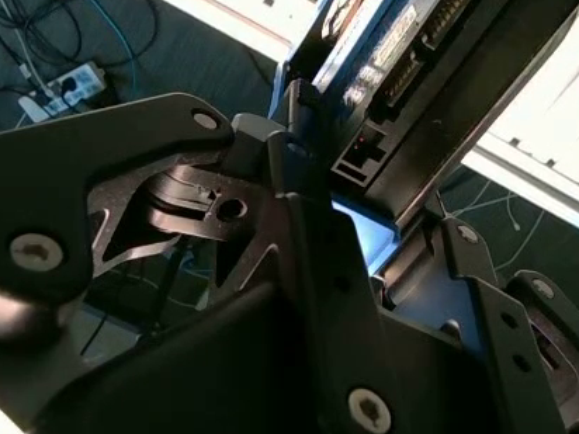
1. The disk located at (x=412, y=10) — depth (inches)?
4.9 in
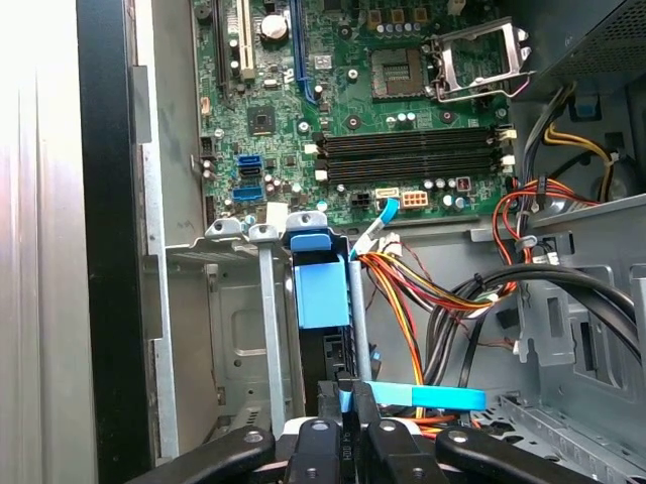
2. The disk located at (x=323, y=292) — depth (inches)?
7.1 in
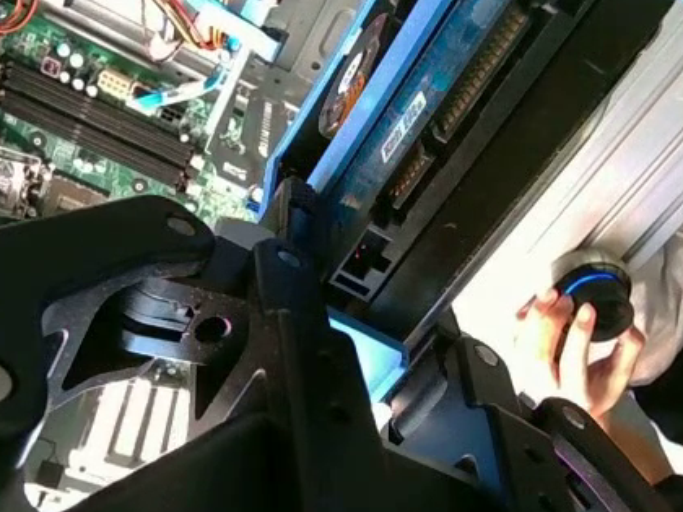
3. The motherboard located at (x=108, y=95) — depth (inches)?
16.9 in
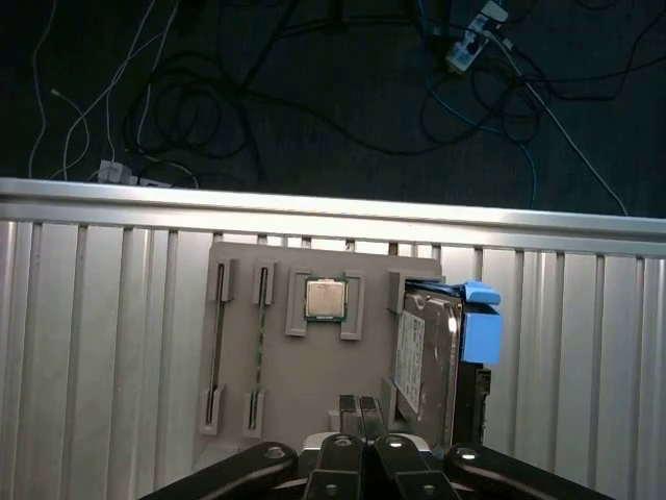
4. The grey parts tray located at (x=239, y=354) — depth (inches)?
14.1 in
